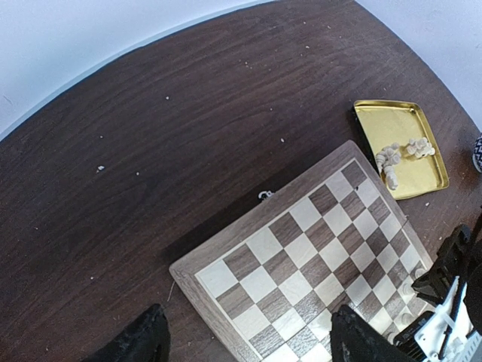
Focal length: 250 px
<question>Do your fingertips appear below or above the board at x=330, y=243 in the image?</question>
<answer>below</answer>
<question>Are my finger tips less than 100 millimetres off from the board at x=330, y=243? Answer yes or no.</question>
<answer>no</answer>
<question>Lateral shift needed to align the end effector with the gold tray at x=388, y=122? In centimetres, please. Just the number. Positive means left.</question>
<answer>-24.6</answer>
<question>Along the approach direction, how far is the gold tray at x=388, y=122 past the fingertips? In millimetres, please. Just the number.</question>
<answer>347</answer>
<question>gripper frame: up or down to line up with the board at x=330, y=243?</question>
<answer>down</answer>
